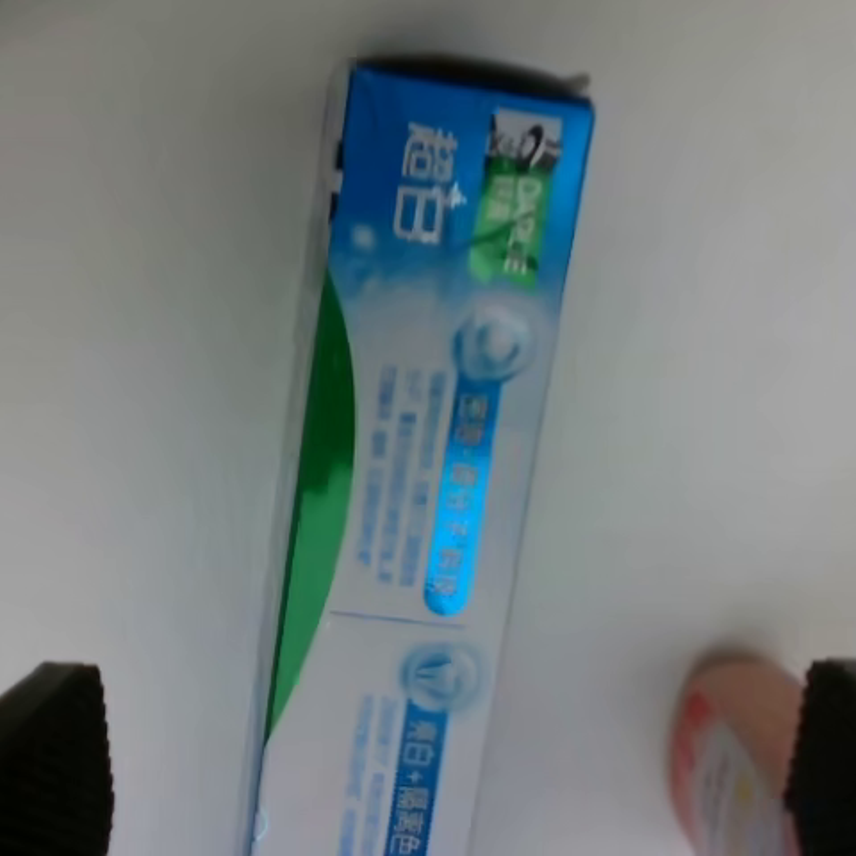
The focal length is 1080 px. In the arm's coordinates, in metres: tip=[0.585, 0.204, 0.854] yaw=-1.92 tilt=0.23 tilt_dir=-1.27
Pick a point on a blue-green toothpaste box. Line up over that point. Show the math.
Blue-green toothpaste box: at (432, 462)
Where the gripper would land: (354, 472)
Error right in the image: about 0.015 m
Error up in the image: about 0.001 m
Image right, in the arm's axes = (cos(yaw), sin(yaw)) = (cos(-1.92), sin(-1.92)) = (-0.342, -0.940)
Image up, in the arm's axes = (-sin(yaw), cos(yaw)) = (0.940, -0.342)
Move = error right * image right + error up * image up = 0.015 * (-0.342, -0.940) + 0.001 * (0.940, -0.342) = (-0.004, -0.014) m
Target = tip + move = (0.585, 0.204) + (-0.004, -0.014) = (0.581, 0.190) m
Length of the move = sqrt((-0.004)^2 + (-0.014)^2) = 0.015 m
Lined up before moving (within 0.02 m)? 0.015 < 0.02, so yes
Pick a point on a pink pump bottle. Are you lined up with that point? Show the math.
Pink pump bottle: at (726, 749)
Where the gripper would land: (354, 472)
Error right in the image: about 0.085 m
Error up in the image: about -0.073 m
Image right, in the arm's axes = (cos(yaw), sin(yaw)) = (cos(-1.92), sin(-1.92)) = (-0.342, -0.940)
Image up, in the arm's axes = (-sin(yaw), cos(yaw)) = (0.940, -0.342)
Move = error right * image right + error up * image up = 0.085 * (-0.342, -0.940) + (-0.073) * (0.940, -0.342) = (-0.098, -0.055) m
Target = tip + move = (0.585, 0.204) + (-0.098, -0.055) = (0.487, 0.149) m
Length of the move = sqrt((-0.098)^2 + (-0.055)^2) = 0.112 m
Lined up (within 0.02 m)? 0.112 >= 0.02, so no
